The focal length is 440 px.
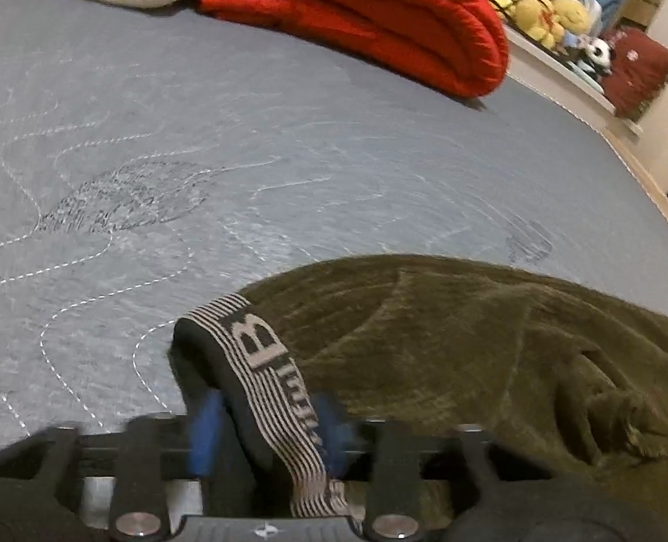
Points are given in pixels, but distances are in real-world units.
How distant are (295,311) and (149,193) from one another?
0.529 ft

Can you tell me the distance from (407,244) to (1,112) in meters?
0.421

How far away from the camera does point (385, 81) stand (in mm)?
720

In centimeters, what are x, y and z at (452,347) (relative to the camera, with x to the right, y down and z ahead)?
(8.5, 5.3, 29.9)

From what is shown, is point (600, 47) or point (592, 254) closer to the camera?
point (592, 254)

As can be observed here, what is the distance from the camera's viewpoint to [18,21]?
0.450 m

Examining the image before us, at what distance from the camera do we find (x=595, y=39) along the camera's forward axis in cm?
136.2

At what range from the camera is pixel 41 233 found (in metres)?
0.254

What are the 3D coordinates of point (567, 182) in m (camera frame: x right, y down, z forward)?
(0.482, -0.183, 0.789)

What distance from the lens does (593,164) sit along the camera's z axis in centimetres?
103.8

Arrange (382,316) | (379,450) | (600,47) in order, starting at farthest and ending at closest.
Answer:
(600,47) → (382,316) → (379,450)

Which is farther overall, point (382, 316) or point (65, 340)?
point (382, 316)

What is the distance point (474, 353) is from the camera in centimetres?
30.3

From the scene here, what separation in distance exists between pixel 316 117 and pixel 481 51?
16.72 inches

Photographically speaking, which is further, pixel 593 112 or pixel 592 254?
pixel 593 112

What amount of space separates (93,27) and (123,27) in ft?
0.154

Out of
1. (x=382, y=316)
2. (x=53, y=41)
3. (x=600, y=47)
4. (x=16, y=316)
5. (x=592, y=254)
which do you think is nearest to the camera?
(x=16, y=316)

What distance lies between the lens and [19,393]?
0.597 feet

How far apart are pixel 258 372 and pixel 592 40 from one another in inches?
75.22

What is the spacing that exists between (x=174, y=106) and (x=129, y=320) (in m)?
0.276

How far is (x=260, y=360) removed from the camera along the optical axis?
180 mm

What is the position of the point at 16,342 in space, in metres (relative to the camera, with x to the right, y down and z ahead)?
(-0.180, 0.039, 0.199)

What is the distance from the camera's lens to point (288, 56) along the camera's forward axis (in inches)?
25.03
